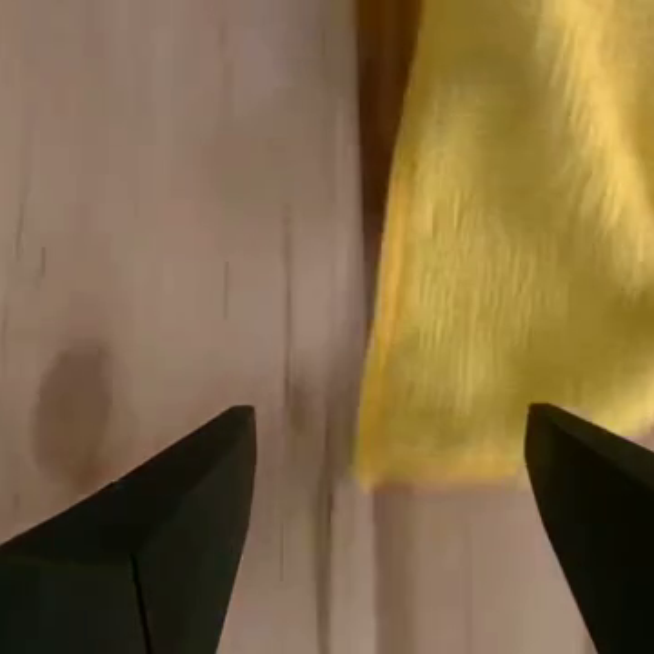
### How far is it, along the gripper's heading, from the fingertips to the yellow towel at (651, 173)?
The yellow towel lies ahead of the gripper tips, along the gripper axis, by 3.8 cm.

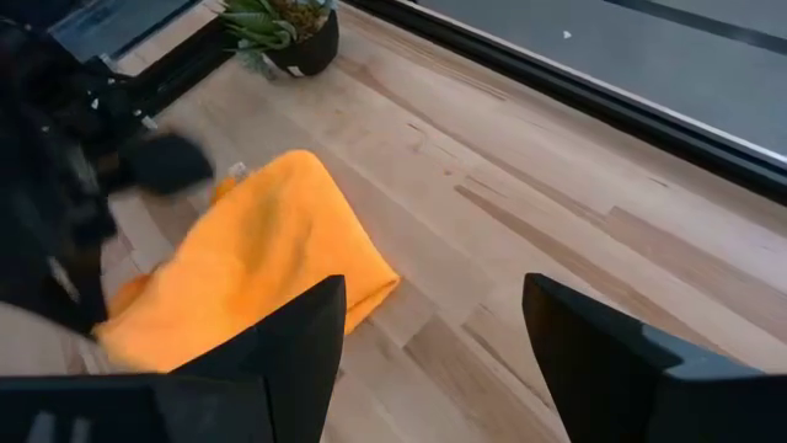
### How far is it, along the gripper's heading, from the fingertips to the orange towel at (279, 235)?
The orange towel lies ahead of the gripper tips, along the gripper axis, by 16.7 cm.

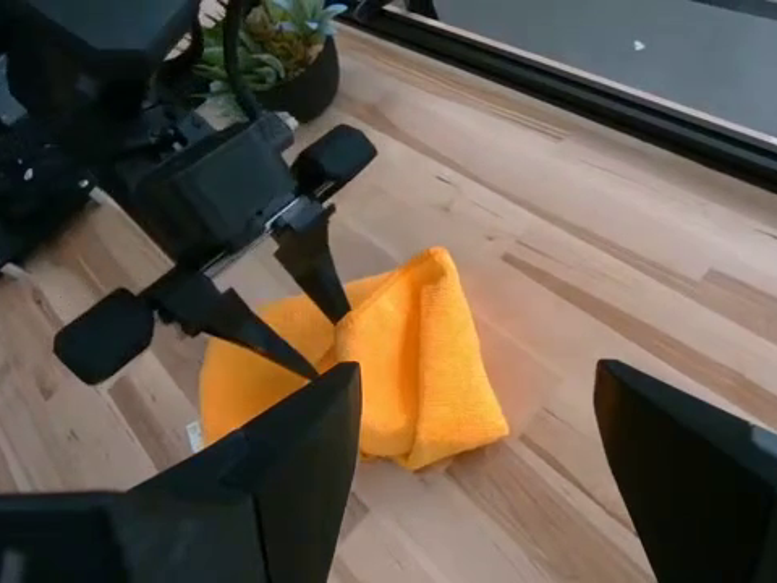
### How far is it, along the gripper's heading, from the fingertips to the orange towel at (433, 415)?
The orange towel lies ahead of the gripper tips, along the gripper axis, by 16.4 cm.

